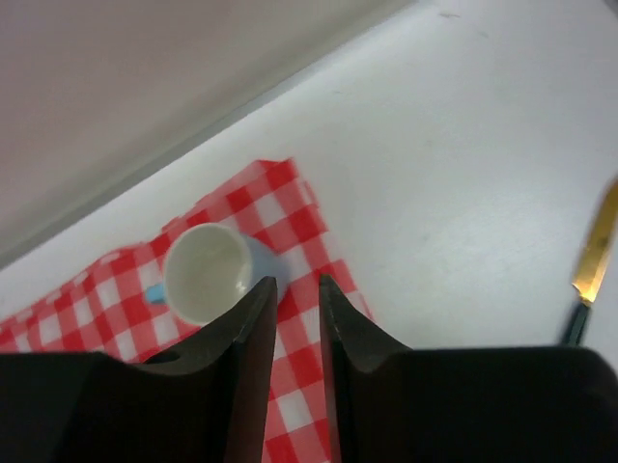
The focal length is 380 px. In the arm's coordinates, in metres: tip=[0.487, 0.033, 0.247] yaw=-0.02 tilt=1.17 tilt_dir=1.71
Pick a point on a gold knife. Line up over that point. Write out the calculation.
Gold knife: pixel (595, 256)
Where the gripper would land: (393, 313)
Gap right in the picture ≈ 0.164 m
Gap up in the picture ≈ 0.038 m
Picture right, in the arm's axes = (cos(yaw), sin(yaw)) = (cos(-0.02), sin(-0.02)) = (1.000, -0.020)
Picture up, in the arm's axes = (-sin(yaw), cos(yaw)) = (0.020, 1.000)
Move = gap right × picture right + gap up × picture up = 0.164 × (1.000, -0.020) + 0.038 × (0.020, 1.000) = (0.165, 0.035) m
Target = tip + move = (0.487, 0.033) + (0.165, 0.035) = (0.652, 0.068) m
Length of the move = √(0.165² + 0.035²) = 0.169 m
Lined up before moving (within 0.02 m)? 0.169 ≥ 0.02, so no
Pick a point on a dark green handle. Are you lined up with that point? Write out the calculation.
Dark green handle: pixel (574, 333)
Where the gripper would land: (393, 313)
Gap right in the picture ≈ 0.138 m
Gap up in the picture ≈ -0.021 m
Picture right, in the arm's axes = (cos(yaw), sin(yaw)) = (cos(-0.02), sin(-0.02)) = (1.000, -0.020)
Picture up, in the arm's axes = (-sin(yaw), cos(yaw)) = (0.020, 1.000)
Move = gap right × picture right + gap up × picture up = 0.138 × (1.000, -0.020) + (-0.021) × (0.020, 1.000) = (0.138, -0.024) m
Target = tip + move = (0.487, 0.033) + (0.138, -0.024) = (0.625, 0.009) m
Length of the move = √(0.138² + (-0.024)²) = 0.140 m
Lined up (within 0.02 m)? 0.140 ≥ 0.02, so no
